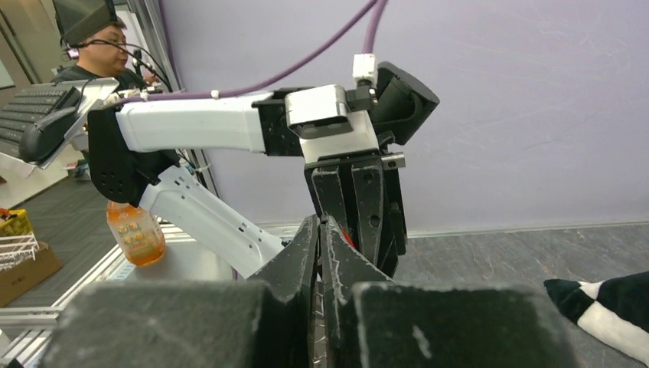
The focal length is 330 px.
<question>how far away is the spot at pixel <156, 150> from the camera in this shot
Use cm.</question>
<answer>42.5 centimetres</answer>
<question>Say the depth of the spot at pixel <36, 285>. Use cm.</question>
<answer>209.5 centimetres</answer>
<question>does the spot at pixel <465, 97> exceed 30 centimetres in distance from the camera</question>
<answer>yes</answer>
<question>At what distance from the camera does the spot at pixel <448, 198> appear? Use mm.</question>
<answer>732 millimetres</answer>
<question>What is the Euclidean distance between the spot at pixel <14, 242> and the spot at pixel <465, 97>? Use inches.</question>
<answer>115.5 inches</answer>
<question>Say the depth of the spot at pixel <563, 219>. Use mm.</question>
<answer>717 millimetres</answer>
